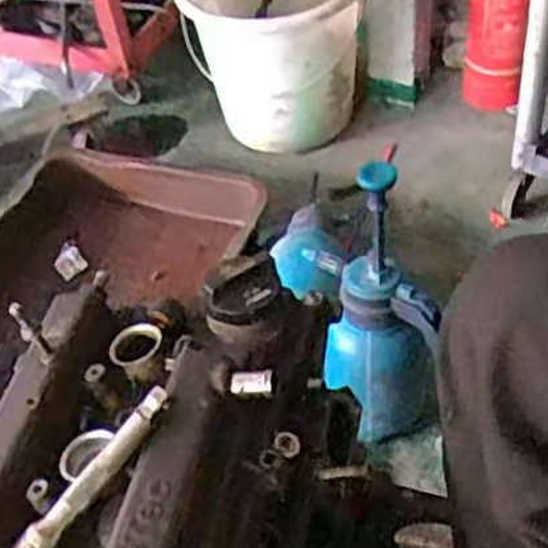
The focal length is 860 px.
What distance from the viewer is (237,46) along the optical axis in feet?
4.850

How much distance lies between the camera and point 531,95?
4.507 feet

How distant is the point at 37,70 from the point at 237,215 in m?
0.578

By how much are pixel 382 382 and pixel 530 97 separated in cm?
58.2

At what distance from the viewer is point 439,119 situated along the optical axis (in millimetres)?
1713

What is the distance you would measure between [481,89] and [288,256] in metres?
0.714

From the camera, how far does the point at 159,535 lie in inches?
17.35

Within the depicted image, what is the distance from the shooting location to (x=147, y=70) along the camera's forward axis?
172.1 centimetres

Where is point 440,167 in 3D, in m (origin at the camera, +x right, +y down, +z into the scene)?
(0.318, -0.204, 1.642)

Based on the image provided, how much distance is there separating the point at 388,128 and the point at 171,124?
44.1 cm

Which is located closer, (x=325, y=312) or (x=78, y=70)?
(x=325, y=312)

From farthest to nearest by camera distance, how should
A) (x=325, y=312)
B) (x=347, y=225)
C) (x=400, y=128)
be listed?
(x=400, y=128), (x=347, y=225), (x=325, y=312)

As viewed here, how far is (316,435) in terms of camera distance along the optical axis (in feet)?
1.862

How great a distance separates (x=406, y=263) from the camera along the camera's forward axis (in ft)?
4.777

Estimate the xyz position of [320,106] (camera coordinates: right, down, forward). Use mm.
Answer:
(83, -301, 1557)

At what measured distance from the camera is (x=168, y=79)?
1.748m

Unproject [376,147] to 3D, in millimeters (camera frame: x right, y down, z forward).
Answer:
(196, -241, 1638)

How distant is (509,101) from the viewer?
5.597 ft

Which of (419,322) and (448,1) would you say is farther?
(448,1)

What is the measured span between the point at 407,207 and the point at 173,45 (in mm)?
601

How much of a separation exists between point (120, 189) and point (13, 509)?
1.089 m

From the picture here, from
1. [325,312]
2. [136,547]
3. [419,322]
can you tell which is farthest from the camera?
[419,322]

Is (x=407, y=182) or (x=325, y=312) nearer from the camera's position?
(x=325, y=312)
